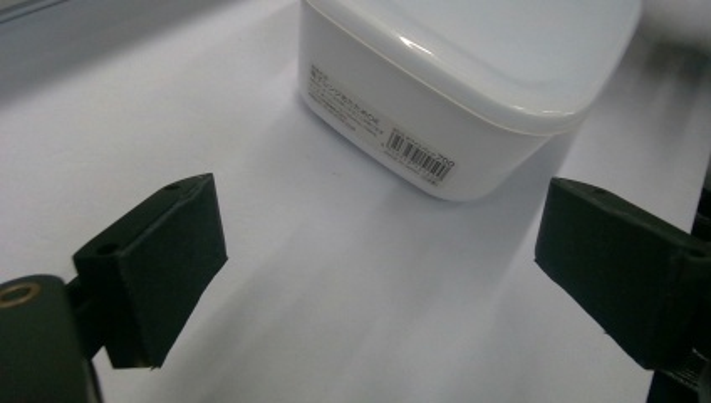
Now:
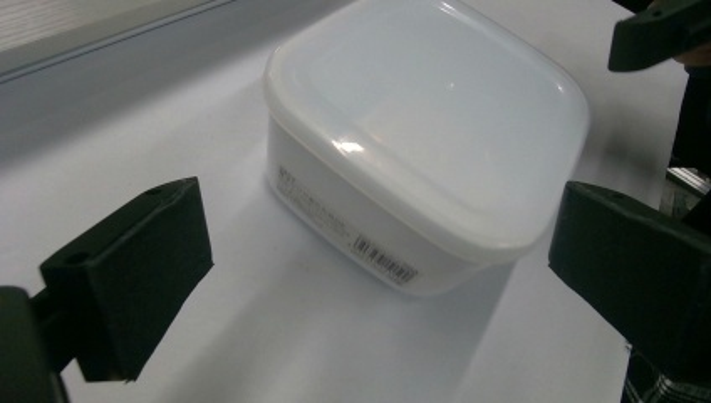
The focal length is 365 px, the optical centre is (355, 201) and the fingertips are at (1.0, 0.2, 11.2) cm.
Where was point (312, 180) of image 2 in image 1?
[345, 72]
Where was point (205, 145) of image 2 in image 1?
[237, 66]
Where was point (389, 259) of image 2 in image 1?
[424, 152]
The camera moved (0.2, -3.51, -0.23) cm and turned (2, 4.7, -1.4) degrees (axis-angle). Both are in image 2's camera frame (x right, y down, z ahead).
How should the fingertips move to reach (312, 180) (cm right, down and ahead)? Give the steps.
Same point in image 1: (345, 72)
Lens distortion: small
Without the rotation = (345, 72) rotated by (-2, -4.7, 1.4) degrees = (318, 85)
Shift in y = 85 − 180 = -95 px
Pixels from centre = 85 − 201 = -116 px
Depth = (focal length × move down − pixels from centre × move ahead) / shift = (365 × (-3.51) − (-116) × (-0.23)) / (-95) = (-1281.15 − 26.68) / (-95) = -1307.83 / (-95) = 13.8 cm
Right of the camera = (x − centre x) × depth / focal length = (312 − 355) × 13.8 / 365 = -1.6 cm
Down from the camera = (y − centre y) × depth / focal length = (180 − 201) × 13.8 / 365 = -0.8 cm
Offset = (right, down, depth) − fingertips = (-1.6, -0.8, 13.8) − (1.0, 0.2, 11.2) = (-2.6, -1.0, 2.6) cm
Between the fingers? no
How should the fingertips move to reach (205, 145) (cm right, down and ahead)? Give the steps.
Same point in image 1: (237, 66)
Lens distortion: small
Without the rotation = (237, 66) rotated by (-2, -4.7, 1.4) degrees = (208, 73)
Shift in y = 73 − 145 = -72 px
Pixels from centre = 73 − 201 = -128 px
Depth = (focal length × move down − pixels from centre × move ahead) / shift = (365 × (-3.51) − (-128) × (-0.23)) / (-72) = (-1281.15 − 29.44) / (-72) = -1310.59 / (-72) = 18.2 cm
Right of the camera = (x − centre x) × depth / focal length = (205 − 355) × 18.2 / 365 = -7.5 cm
Down from the camera = (y − centre y) × depth / focal length = (145 − 201) × 18.2 / 365 = -2.8 cm
Offset = (right, down, depth) − fingertips = (-7.5, -2.8, 18.2) − (1.0, 0.2, 11.2) = (-8.5, -3.0, 7.0) cm
Between the fingers? no
